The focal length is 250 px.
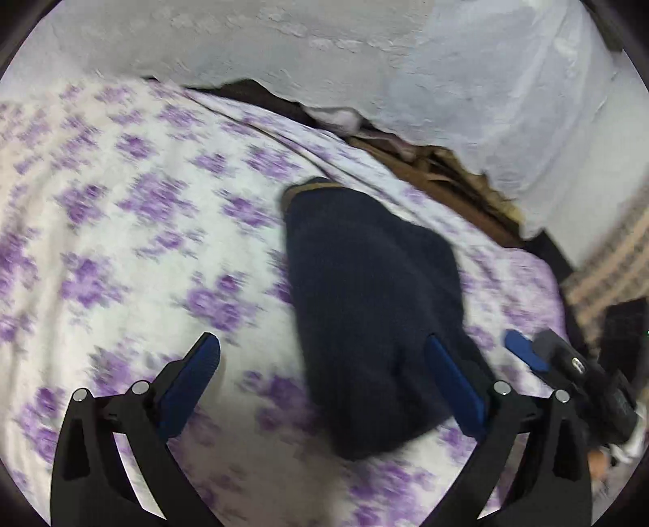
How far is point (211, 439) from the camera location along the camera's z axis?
0.322ft

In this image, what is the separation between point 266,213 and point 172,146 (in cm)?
14.4

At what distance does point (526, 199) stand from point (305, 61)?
2.374 feet

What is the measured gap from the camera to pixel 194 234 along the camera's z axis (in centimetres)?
18.0

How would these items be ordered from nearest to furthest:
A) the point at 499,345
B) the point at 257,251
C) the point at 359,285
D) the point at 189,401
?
1. the point at 189,401
2. the point at 359,285
3. the point at 257,251
4. the point at 499,345

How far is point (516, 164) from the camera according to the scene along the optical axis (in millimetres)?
455

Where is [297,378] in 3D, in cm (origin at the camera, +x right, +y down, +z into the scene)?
(-1.5, 7.0, 14.5)

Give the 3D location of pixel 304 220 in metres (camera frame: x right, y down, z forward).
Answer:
(-0.014, -0.038, 0.202)

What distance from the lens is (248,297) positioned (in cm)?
16.9

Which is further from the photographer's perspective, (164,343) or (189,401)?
(164,343)

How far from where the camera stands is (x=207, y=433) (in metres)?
0.099

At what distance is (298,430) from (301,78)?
1.750ft

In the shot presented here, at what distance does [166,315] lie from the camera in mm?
130

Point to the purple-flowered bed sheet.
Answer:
[142,227]

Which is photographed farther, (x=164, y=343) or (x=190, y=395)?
(x=164, y=343)

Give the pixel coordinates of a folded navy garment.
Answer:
(373,292)

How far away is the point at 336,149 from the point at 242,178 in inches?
7.00

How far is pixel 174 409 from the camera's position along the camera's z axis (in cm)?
6.6

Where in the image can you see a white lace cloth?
(365, 49)

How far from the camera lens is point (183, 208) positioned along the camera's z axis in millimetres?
188
